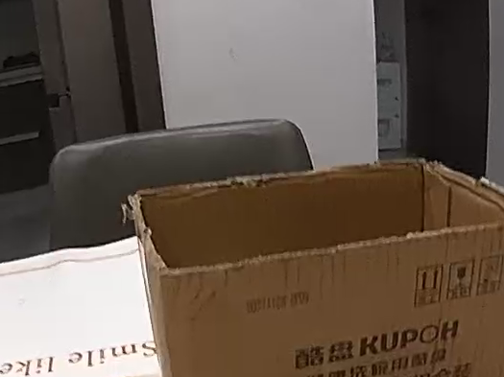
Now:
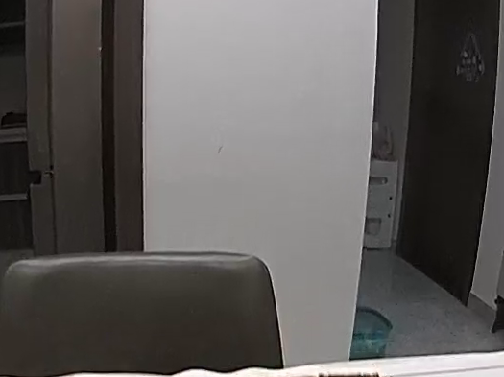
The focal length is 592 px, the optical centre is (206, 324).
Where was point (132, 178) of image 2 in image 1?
[151, 87]
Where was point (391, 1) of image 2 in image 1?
out of view
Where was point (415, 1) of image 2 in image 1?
out of view
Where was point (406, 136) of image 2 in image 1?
[405, 38]
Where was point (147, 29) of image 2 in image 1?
out of view
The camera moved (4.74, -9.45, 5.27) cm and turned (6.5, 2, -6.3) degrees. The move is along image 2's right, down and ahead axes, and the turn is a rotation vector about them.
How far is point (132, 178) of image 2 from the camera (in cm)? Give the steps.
Same point in image 1: (151, 87)
Lens distortion: too large to triangulate
Estimated depth: about 142.5 cm
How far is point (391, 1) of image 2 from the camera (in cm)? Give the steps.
Same point in image 1: out of view, so can't triangulate
Estimated depth: about 333.4 cm
